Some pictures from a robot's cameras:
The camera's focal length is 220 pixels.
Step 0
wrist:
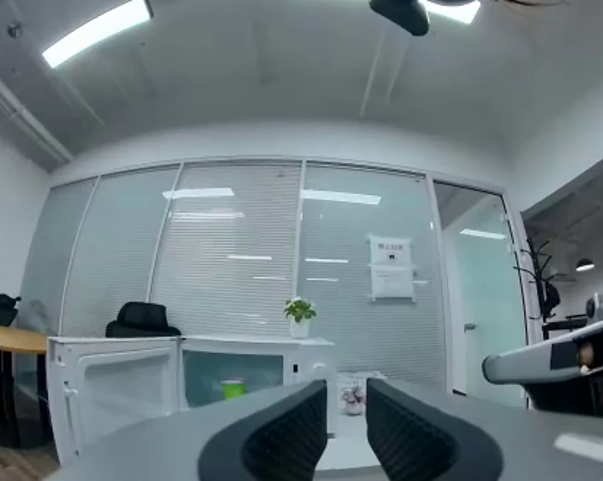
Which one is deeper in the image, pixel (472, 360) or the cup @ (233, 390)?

pixel (472, 360)

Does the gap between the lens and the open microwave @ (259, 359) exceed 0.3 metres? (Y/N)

Y

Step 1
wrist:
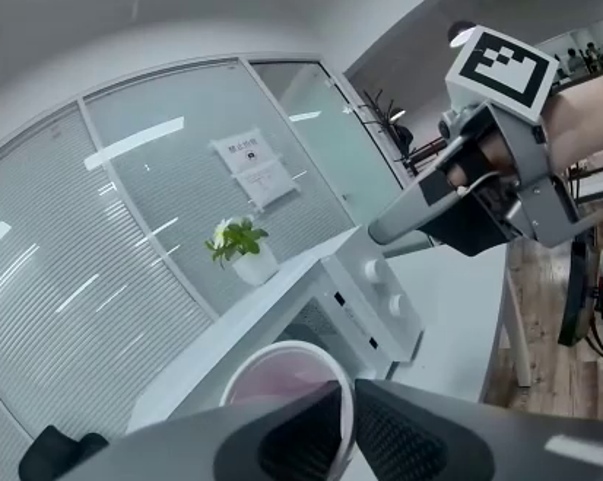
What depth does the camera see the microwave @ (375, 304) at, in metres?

0.32 metres

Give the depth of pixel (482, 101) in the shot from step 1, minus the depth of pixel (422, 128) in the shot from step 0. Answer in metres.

-1.92 metres

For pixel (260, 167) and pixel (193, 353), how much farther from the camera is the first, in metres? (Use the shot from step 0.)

1.31 metres

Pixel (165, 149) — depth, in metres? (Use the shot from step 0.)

2.01 metres

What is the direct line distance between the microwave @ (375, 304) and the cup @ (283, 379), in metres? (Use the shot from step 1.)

0.24 metres

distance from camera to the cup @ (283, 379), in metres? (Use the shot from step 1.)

0.12 metres

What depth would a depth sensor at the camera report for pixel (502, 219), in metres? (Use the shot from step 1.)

0.14 metres

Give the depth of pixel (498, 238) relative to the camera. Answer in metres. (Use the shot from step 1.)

0.15 metres

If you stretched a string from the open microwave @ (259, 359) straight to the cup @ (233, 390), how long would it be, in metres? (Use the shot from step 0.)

0.11 metres

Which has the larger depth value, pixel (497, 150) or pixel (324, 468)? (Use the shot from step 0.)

pixel (497, 150)

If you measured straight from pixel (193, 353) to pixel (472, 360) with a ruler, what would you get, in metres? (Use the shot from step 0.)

2.24 metres

